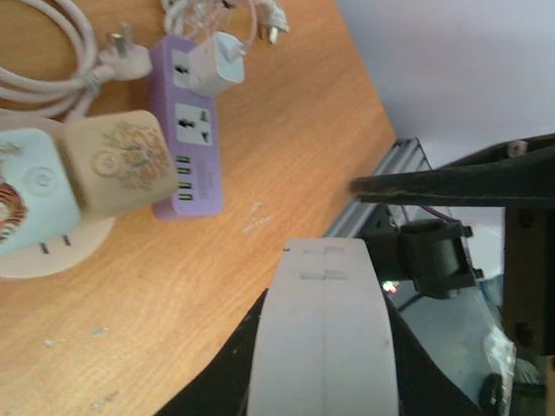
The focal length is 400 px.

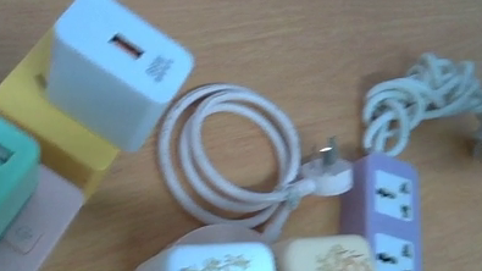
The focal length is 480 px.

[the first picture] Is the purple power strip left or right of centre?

Left.

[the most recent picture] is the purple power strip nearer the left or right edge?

Right.

